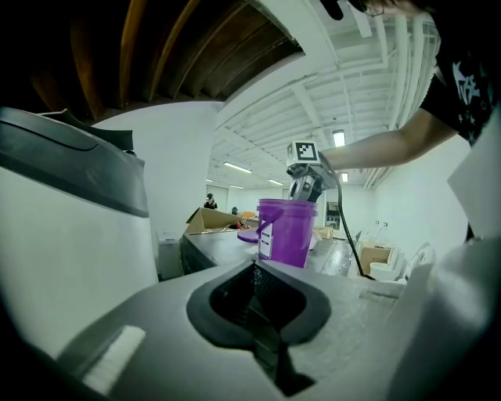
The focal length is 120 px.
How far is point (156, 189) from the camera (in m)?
1.038
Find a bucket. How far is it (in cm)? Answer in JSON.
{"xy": [286, 222], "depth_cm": 24.9}
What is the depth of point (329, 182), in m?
0.280
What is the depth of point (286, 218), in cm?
24.9
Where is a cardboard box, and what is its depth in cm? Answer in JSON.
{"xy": [206, 220], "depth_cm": 95.0}
